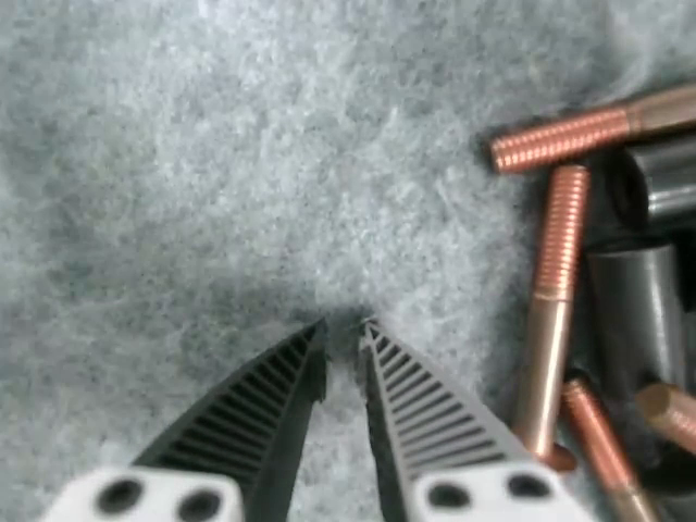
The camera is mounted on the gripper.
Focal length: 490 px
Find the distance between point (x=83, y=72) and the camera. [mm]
120
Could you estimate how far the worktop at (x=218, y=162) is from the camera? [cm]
11.9
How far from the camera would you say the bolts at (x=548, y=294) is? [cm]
10.8
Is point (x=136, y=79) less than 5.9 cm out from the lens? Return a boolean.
false
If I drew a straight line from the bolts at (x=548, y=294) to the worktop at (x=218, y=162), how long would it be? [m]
0.083
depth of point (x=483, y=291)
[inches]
4.6
